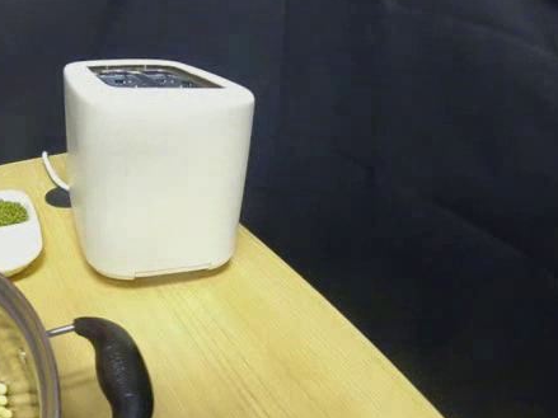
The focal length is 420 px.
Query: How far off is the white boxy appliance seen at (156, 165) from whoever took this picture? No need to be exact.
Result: 0.24 metres
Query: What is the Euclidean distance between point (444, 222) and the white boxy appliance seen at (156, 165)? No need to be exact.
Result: 0.50 metres
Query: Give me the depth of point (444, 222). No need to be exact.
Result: 0.60 metres
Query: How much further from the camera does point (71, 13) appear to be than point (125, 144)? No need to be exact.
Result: 0.25 metres
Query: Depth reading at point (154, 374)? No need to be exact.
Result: 0.21 metres
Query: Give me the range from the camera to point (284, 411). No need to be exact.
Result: 0.20 metres
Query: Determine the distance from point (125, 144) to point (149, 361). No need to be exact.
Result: 0.15 metres
